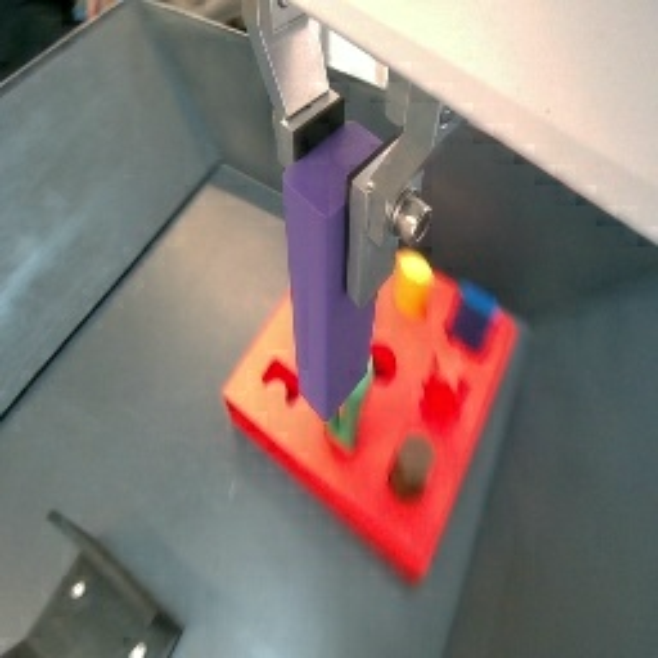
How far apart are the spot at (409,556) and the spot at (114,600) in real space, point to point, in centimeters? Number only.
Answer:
27.2
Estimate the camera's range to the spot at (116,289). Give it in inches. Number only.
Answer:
21.1
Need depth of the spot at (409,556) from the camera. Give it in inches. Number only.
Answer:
13.5
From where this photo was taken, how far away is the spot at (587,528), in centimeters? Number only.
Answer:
32.1
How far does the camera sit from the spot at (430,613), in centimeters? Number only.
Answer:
36.6
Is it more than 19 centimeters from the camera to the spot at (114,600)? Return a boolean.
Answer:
True
